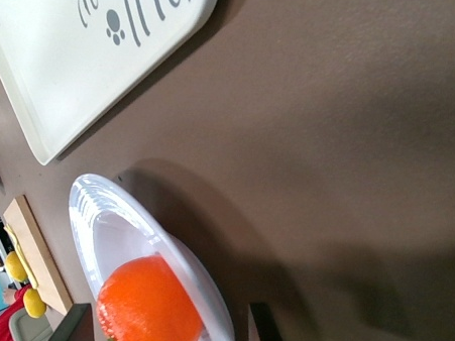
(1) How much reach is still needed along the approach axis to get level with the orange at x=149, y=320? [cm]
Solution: About 5.2 cm.
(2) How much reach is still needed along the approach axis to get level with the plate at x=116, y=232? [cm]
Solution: About 13.2 cm.
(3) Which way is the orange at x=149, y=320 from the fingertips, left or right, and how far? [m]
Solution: 0.015 m to the left.
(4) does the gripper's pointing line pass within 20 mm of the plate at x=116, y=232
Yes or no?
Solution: No.
